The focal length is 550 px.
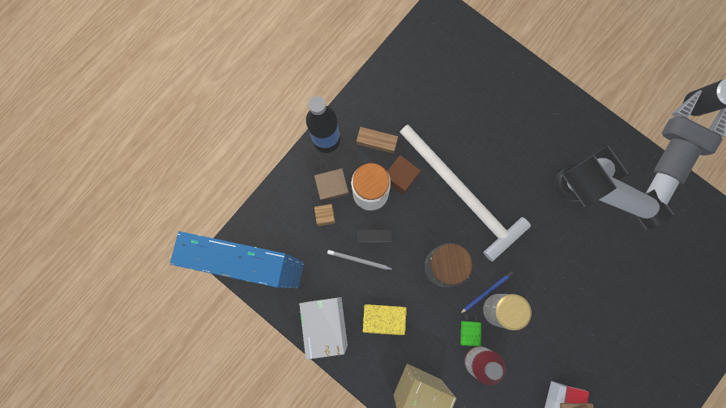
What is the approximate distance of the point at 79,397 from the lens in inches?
74.58

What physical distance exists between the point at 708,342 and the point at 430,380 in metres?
0.593

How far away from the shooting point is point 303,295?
114.5 centimetres

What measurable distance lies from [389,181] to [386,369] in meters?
0.388

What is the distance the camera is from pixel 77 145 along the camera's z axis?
6.678ft

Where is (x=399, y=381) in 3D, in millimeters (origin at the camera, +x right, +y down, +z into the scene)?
(74, 357, 1104)

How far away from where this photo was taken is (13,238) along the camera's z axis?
1983 mm

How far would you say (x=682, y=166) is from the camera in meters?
1.060

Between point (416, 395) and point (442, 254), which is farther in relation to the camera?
point (442, 254)

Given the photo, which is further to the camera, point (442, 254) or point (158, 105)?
point (158, 105)

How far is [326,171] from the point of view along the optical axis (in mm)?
1186

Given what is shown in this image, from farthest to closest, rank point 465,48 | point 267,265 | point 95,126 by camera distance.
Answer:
point 95,126, point 465,48, point 267,265

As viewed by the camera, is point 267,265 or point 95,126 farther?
point 95,126

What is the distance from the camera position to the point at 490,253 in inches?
44.45

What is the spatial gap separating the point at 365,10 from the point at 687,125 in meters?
1.354

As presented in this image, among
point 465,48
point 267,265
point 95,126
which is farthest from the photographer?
point 95,126

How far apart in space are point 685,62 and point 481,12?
0.786 metres

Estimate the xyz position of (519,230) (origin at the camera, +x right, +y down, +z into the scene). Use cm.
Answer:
(32.4, 5.4, 113.6)

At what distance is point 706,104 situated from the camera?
3.502 feet

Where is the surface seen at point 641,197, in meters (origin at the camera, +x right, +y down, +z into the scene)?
(0.504, -0.012, 0.995)

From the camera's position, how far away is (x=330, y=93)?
6.752ft

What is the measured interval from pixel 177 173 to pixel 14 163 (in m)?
0.606

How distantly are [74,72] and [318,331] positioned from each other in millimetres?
1665
